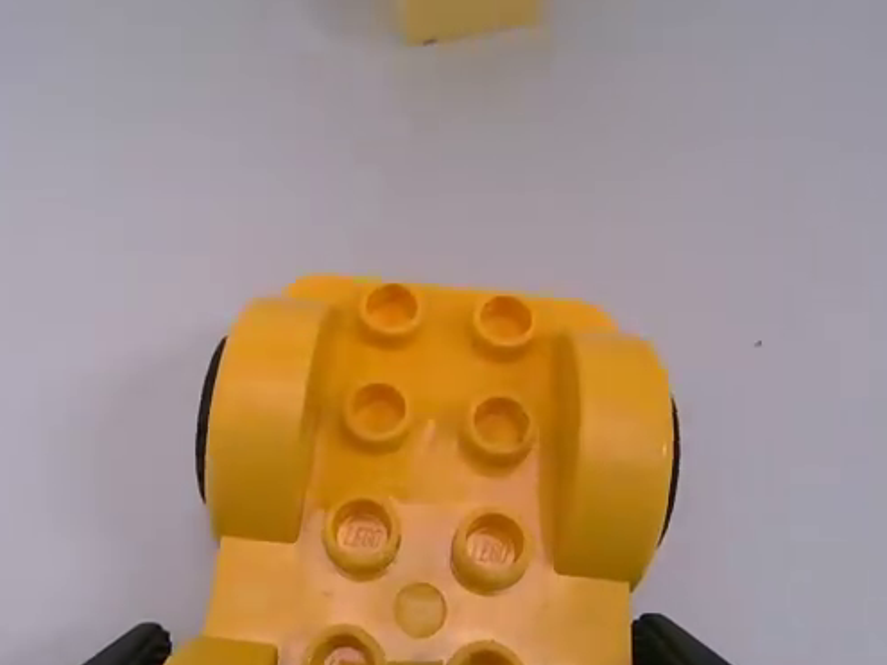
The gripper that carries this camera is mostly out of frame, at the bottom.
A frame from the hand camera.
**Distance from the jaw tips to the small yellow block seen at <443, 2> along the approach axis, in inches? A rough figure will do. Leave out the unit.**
4

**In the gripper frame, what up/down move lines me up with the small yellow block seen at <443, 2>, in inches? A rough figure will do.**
up 3

